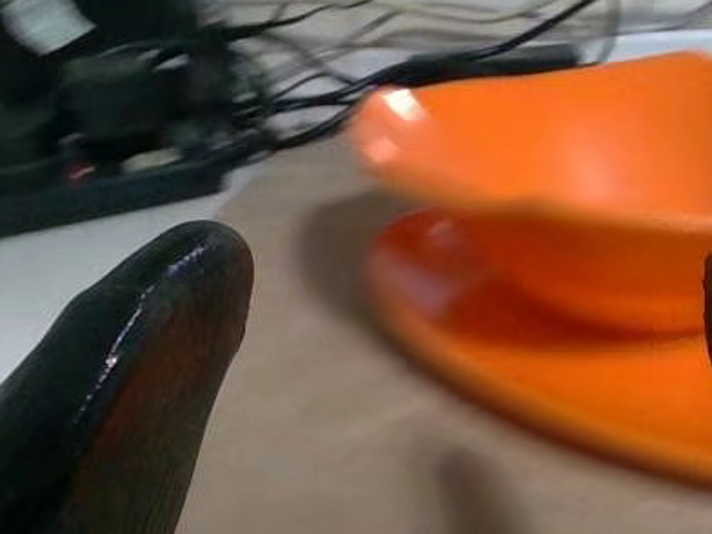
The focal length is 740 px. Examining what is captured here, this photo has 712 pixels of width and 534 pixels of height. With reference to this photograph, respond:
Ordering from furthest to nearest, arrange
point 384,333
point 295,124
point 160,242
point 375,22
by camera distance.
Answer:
point 375,22 > point 295,124 > point 384,333 > point 160,242

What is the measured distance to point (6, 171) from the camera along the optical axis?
0.401 metres

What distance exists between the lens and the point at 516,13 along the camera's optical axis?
1.818 ft

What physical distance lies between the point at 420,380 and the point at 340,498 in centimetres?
5.1

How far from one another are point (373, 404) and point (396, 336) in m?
0.036

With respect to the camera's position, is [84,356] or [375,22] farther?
[375,22]

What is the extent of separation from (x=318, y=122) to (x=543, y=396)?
13.82 inches

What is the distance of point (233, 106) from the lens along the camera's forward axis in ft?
1.530

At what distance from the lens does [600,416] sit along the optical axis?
17.9 cm

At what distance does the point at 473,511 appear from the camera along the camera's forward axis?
171 mm

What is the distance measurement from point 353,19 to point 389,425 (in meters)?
0.455

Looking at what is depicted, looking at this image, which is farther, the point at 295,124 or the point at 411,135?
the point at 295,124

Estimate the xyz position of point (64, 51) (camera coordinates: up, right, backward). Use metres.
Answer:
(0.151, -0.203, -0.516)

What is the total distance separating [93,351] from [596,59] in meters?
0.536

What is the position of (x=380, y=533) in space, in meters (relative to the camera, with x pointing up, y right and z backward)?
(-0.059, 0.006, -0.170)

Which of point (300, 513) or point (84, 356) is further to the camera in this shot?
point (300, 513)

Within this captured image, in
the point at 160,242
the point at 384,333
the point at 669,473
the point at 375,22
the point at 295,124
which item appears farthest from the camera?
the point at 375,22

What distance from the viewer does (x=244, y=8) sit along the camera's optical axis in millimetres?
602

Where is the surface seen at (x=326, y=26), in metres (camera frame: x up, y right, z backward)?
(0.199, -0.025, -0.596)

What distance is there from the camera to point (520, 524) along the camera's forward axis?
16.6 cm

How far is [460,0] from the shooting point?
56.6cm

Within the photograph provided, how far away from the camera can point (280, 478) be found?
0.191 metres
